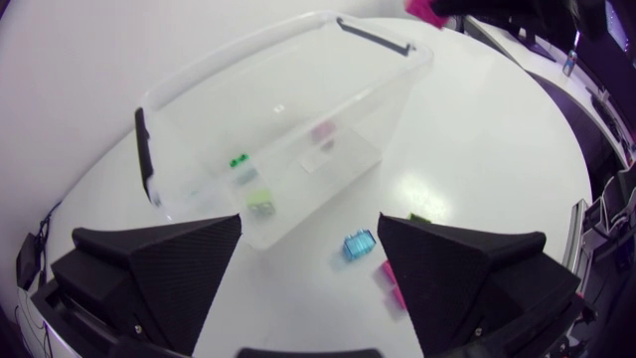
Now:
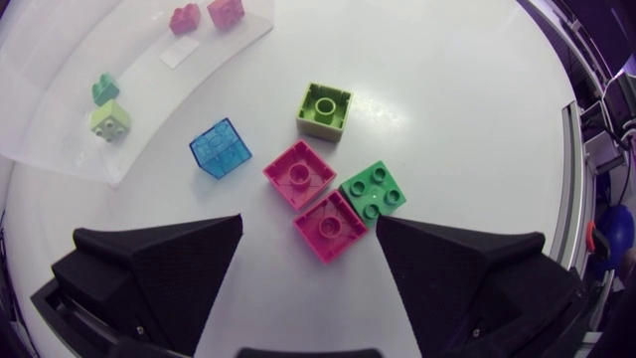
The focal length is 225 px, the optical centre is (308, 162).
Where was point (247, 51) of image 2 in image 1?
[367, 175]
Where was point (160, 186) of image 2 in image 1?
[305, 259]
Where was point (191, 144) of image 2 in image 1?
[345, 241]
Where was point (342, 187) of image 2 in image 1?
hidden
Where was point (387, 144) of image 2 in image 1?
hidden
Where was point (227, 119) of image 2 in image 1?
[368, 231]
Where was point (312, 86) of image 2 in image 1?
[412, 214]
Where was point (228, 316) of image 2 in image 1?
[340, 341]
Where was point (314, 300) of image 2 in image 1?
[395, 332]
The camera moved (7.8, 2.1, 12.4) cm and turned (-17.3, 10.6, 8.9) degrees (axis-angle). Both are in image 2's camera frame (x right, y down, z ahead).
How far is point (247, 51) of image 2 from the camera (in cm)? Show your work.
Same point in image 1: (367, 175)
Lens distortion: too large to triangulate
Estimated depth ≈ 19.2 cm
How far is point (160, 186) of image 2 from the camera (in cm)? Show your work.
Same point in image 1: (305, 259)
Lens distortion: too large to triangulate
Estimated depth ≈ 15.3 cm
